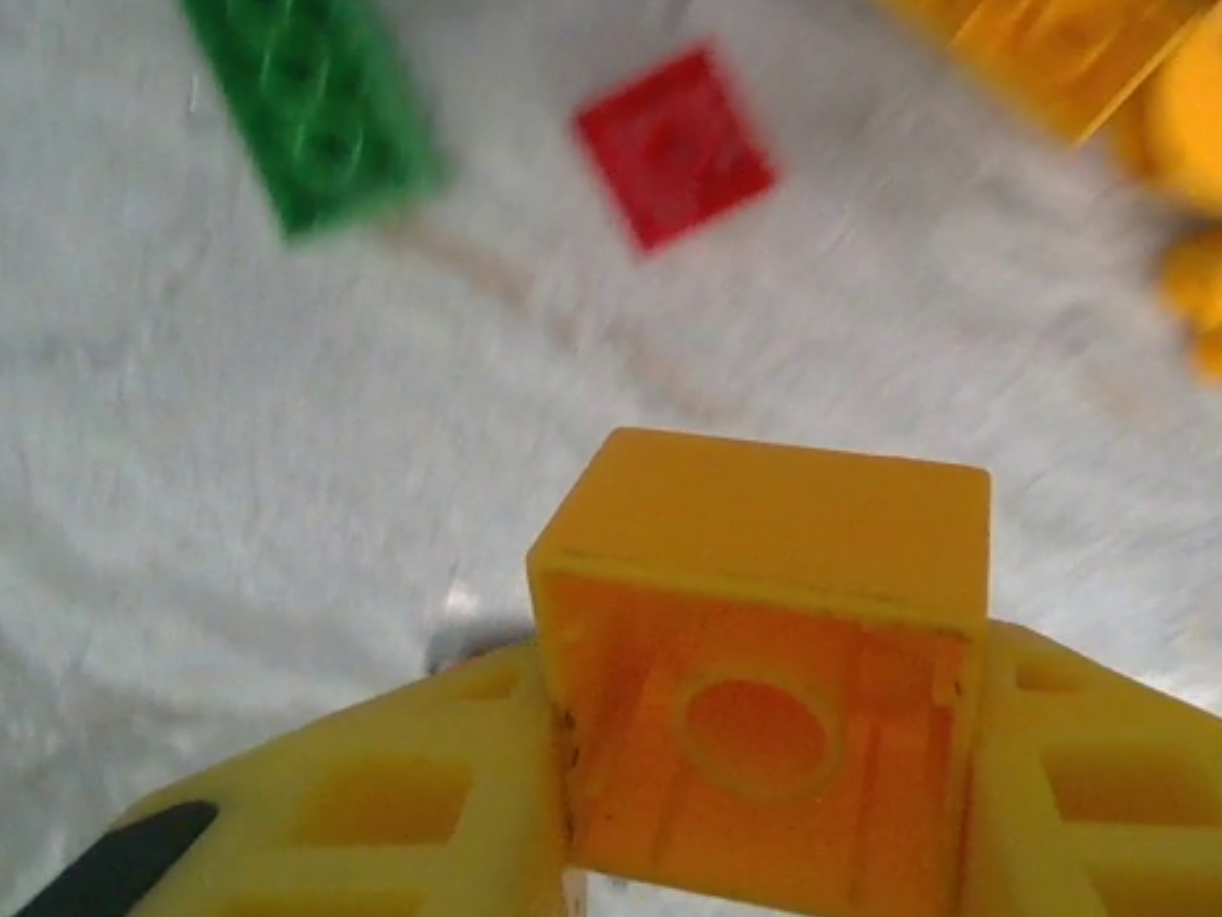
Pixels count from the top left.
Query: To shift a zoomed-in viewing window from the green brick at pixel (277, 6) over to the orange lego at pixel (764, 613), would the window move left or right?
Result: right
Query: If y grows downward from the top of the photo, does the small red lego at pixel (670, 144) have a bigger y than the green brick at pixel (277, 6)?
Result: yes
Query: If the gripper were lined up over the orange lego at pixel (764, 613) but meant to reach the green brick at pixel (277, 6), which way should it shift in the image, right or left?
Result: left
